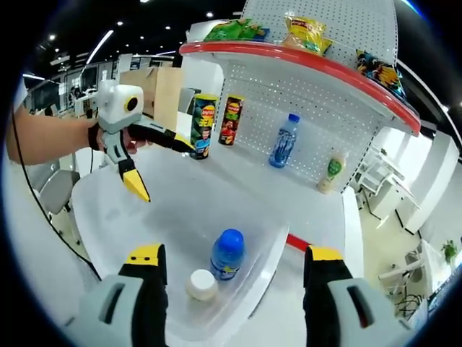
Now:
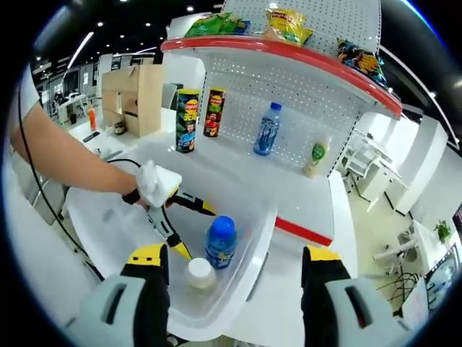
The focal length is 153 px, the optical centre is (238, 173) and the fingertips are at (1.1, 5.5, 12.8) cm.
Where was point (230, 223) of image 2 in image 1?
[239, 237]
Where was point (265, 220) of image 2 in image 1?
[276, 236]
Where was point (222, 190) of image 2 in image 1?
[234, 201]
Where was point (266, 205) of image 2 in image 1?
[277, 220]
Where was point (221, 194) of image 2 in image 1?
[231, 206]
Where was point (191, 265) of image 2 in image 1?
[194, 277]
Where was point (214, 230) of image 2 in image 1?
[221, 242]
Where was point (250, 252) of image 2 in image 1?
[258, 267]
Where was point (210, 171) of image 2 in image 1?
[222, 180]
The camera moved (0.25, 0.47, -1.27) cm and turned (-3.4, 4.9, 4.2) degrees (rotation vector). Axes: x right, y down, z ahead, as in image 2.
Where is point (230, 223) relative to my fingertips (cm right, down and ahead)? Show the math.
In image 1: (239, 237)
Lens distortion: small
Without the rotation = (239, 237) rotated by (3.4, -4.9, -4.2) degrees = (230, 227)
Disparity in y = 227 - 223 = 4 px, too small to triangulate
Estimated depth ~ 26.3 cm
Right of the camera ~ -1.3 cm
Down from the camera ~ 9.0 cm
From the fingertips = (right, down, depth) - fingertips = (-1.3, 9.0, 26.3) - (1.1, 5.5, 12.8) = (-2.4, 3.5, 13.5) cm
Between the fingers? no
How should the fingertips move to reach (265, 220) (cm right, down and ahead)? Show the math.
In image 1: (276, 236)
Lens distortion: small
Without the rotation = (276, 236) rotated by (3.4, -4.9, -4.2) degrees = (266, 222)
Disparity in y = 222 - 220 = 2 px, too small to triangulate
Estimated depth ~ 26.6 cm
Right of the camera ~ 4.9 cm
Down from the camera ~ 8.6 cm
From the fingertips = (right, down, depth) - fingertips = (4.9, 8.6, 26.6) - (1.1, 5.5, 12.8) = (3.8, 3.1, 13.8) cm
Between the fingers? no
